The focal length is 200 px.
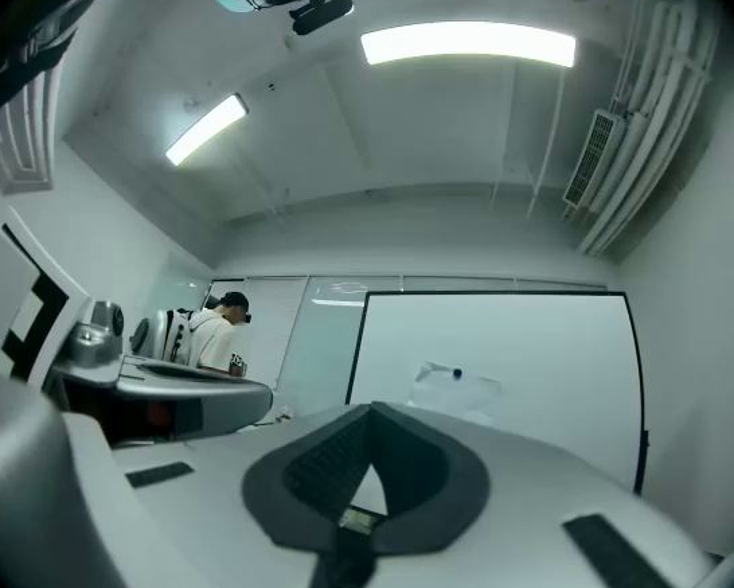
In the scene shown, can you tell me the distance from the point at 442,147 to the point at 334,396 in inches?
102.12

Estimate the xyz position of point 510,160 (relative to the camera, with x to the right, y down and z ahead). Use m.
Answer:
(1.480, -1.407, 1.661)

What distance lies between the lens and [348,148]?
1955mm

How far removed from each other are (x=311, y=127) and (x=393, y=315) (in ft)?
7.068

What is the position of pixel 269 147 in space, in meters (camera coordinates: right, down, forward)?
(-1.134, -1.728, 1.981)

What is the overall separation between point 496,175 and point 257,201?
3.168m

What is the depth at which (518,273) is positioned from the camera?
1723mm

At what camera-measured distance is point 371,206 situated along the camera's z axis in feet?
8.671

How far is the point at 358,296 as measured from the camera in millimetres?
2061

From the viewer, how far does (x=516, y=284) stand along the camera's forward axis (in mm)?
1696

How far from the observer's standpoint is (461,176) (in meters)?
1.986

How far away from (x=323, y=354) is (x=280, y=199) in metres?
2.291

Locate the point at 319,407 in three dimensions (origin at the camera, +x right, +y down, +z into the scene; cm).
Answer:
(-42.4, 99.5, 162.1)

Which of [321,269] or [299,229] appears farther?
[299,229]

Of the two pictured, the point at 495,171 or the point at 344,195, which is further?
the point at 344,195

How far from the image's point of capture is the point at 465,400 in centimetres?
60.7

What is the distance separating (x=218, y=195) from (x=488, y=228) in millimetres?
3802

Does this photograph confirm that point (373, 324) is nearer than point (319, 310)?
Yes

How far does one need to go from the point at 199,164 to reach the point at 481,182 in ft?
11.954

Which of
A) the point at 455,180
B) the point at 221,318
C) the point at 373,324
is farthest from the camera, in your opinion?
the point at 455,180

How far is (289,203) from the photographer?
2.766m

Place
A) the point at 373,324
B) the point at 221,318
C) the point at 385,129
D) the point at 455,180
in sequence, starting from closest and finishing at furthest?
the point at 373,324
the point at 221,318
the point at 385,129
the point at 455,180

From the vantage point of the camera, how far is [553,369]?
0.542 m
